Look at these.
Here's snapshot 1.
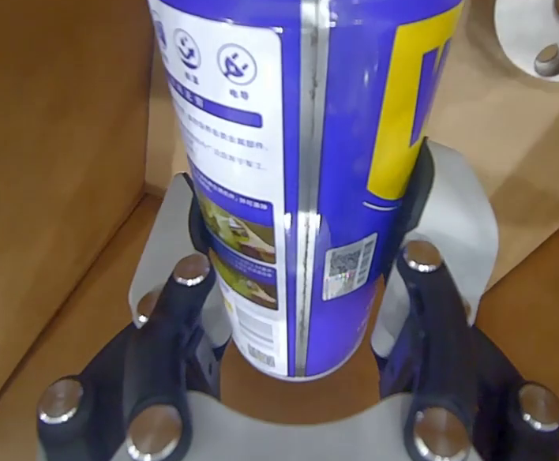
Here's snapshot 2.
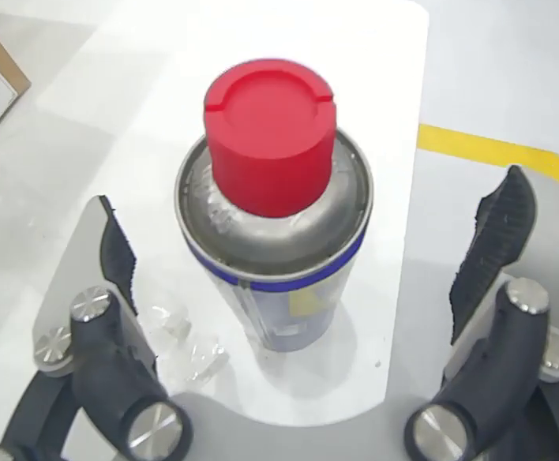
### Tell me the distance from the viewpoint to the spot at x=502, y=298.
76 mm

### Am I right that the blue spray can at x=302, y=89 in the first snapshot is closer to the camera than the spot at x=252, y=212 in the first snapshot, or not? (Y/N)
Y

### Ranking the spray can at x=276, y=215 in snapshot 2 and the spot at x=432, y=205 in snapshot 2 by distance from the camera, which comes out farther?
The spot at x=432, y=205 in snapshot 2

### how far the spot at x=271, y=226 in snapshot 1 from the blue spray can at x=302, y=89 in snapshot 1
37 mm

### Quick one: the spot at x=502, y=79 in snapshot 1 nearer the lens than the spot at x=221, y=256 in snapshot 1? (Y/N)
N

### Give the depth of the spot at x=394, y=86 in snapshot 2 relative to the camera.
338 mm

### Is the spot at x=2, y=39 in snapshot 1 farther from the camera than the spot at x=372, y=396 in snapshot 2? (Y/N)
N

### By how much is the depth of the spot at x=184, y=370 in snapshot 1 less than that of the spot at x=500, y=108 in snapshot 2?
1066 mm

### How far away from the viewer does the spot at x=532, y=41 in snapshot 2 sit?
1269 mm

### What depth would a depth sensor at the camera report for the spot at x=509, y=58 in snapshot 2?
1235 mm

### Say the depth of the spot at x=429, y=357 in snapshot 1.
71 mm

